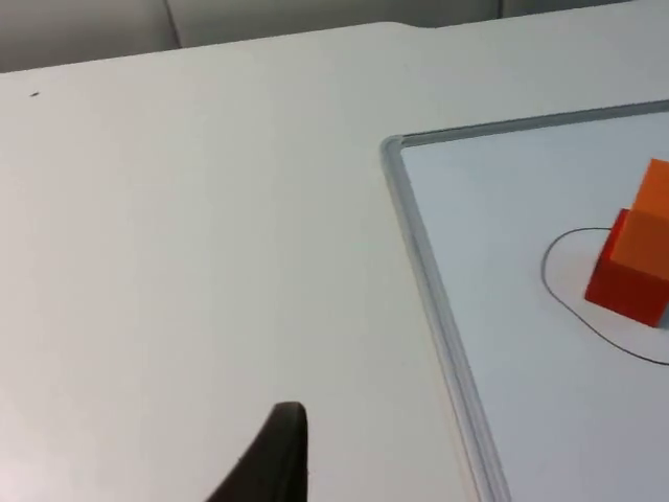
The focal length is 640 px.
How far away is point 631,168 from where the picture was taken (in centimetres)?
54.7

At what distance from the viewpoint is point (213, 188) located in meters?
0.574

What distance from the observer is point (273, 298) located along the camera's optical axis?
0.486 metres

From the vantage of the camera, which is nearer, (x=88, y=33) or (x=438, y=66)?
(x=438, y=66)

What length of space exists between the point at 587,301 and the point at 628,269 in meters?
0.050

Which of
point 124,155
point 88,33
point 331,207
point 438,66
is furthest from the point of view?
point 88,33

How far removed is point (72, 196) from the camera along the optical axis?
0.580 meters

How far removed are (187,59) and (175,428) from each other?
1.504 feet

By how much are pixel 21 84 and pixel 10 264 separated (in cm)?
27.9

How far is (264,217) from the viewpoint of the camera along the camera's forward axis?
21.52 inches

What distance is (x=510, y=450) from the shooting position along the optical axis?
0.392 m

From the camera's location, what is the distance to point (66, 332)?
47.9cm

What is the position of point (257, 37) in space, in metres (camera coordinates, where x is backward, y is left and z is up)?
(-0.800, 0.100, 0.280)

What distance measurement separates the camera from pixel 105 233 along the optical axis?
545mm

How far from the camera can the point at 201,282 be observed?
1.646 ft

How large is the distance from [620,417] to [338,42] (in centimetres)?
50.8

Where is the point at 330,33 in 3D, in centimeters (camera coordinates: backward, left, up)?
(-74.3, 0.9, 26.4)

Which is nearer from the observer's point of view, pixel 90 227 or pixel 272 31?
pixel 90 227

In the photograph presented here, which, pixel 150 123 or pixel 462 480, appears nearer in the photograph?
pixel 462 480

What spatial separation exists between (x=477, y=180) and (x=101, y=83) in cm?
42.3

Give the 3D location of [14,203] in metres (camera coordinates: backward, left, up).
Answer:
(-0.579, 0.290, 0.053)

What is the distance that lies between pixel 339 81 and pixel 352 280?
0.276m

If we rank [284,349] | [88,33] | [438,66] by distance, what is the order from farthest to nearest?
1. [88,33]
2. [438,66]
3. [284,349]
